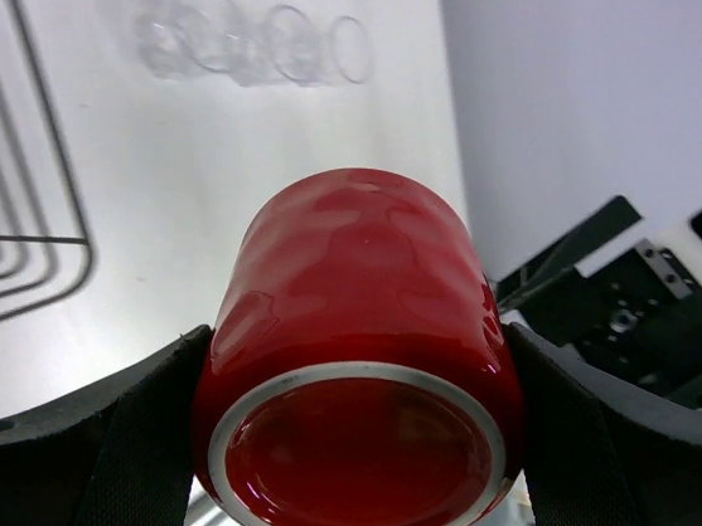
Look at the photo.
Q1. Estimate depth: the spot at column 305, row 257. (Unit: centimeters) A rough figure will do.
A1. about 12 centimeters

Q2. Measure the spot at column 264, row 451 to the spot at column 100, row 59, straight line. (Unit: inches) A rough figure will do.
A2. about 15 inches

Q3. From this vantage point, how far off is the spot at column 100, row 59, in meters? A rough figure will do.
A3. about 0.38 meters

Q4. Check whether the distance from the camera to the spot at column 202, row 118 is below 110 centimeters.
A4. yes

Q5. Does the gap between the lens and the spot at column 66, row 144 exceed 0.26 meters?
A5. yes

